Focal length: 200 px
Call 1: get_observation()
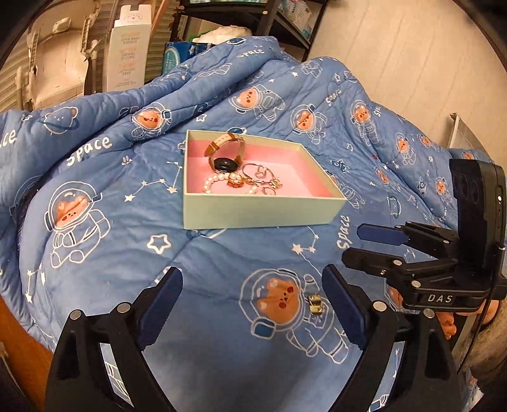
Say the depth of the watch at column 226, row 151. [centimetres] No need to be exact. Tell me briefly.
Roughly 30 cm from the viewpoint.

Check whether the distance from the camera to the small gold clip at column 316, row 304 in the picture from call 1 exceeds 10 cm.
Yep.

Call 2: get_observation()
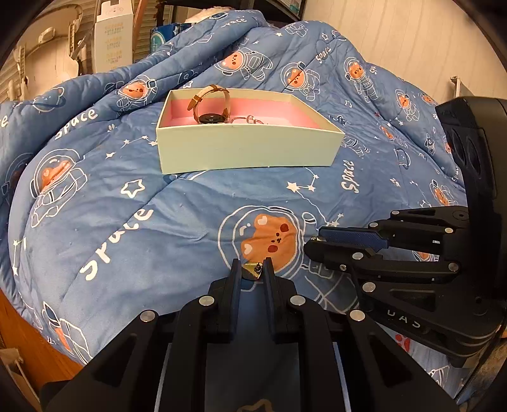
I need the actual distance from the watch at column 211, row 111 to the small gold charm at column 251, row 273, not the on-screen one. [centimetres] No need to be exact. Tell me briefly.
Around 25 cm, point to point.

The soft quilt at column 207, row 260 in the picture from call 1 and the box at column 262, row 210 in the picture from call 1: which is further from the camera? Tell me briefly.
The farther one is the box.

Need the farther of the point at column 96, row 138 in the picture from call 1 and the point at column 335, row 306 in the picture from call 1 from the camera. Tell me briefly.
The farther one is the point at column 96, row 138 in the picture from call 1.

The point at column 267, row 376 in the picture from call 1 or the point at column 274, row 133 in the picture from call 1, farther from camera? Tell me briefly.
Probably the point at column 274, row 133 in the picture from call 1.

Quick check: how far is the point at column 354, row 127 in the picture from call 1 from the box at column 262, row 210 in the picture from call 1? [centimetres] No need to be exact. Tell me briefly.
Approximately 43 cm.

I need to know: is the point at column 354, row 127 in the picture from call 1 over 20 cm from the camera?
Yep.

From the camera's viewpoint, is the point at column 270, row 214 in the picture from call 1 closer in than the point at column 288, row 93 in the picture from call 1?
Yep.

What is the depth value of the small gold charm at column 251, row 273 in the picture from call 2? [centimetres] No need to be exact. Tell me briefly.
Its depth is about 12 cm.

